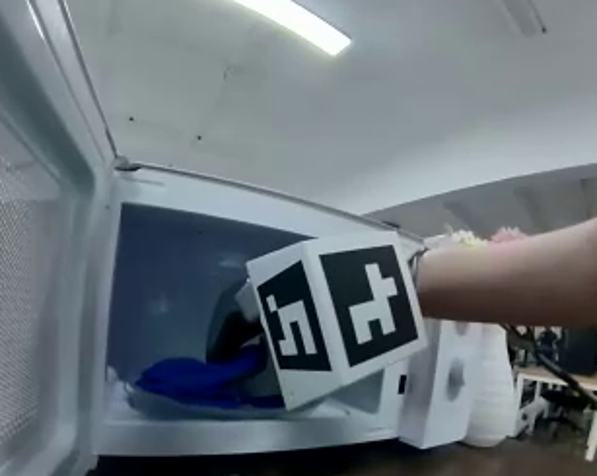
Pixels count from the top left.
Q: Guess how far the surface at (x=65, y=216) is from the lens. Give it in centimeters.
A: 13.9 cm
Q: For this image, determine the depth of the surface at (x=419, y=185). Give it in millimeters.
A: 2877 mm
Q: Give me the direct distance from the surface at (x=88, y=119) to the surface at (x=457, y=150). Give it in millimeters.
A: 3015 mm
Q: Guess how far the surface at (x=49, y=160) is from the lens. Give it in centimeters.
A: 11.6 cm
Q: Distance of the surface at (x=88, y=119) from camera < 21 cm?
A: Yes
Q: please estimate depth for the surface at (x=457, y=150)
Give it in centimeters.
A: 263.5 cm
